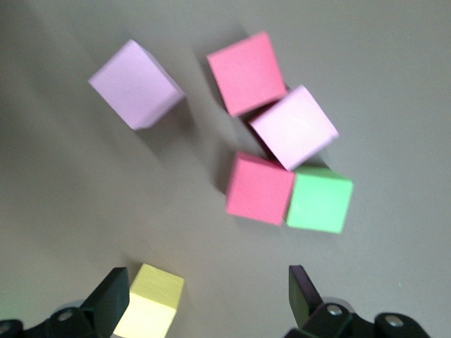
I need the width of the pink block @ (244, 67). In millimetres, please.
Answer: 59mm
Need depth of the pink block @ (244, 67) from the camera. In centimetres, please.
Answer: 25.6cm
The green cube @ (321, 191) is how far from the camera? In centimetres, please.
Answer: 28.0cm
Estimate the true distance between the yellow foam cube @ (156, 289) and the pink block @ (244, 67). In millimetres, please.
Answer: 277mm
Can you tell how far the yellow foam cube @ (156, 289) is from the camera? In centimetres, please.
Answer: 33.5cm
